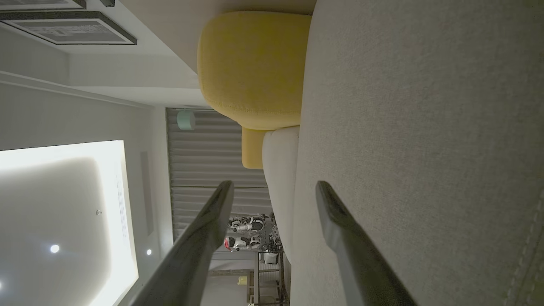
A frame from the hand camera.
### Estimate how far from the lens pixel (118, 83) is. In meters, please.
1.82

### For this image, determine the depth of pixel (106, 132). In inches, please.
104

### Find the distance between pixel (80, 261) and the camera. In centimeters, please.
234

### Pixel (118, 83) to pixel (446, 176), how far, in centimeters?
237

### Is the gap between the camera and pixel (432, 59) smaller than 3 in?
no

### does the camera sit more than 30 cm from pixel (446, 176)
no

